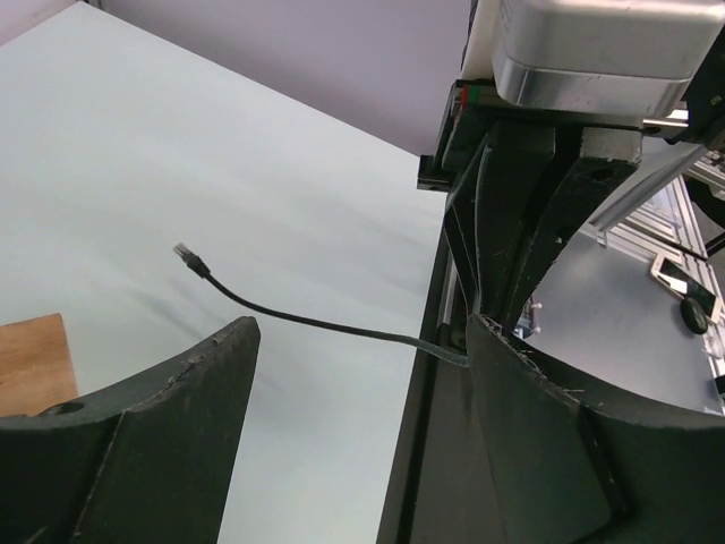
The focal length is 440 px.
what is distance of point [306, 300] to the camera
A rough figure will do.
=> Around 57 centimetres.
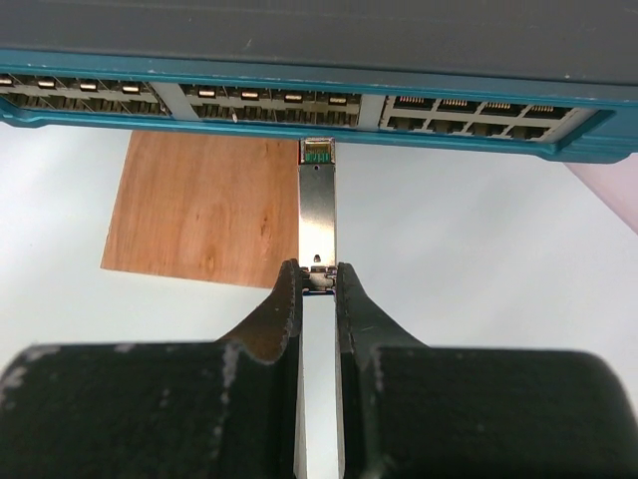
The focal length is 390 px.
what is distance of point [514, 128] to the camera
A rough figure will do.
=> Around 13 centimetres.
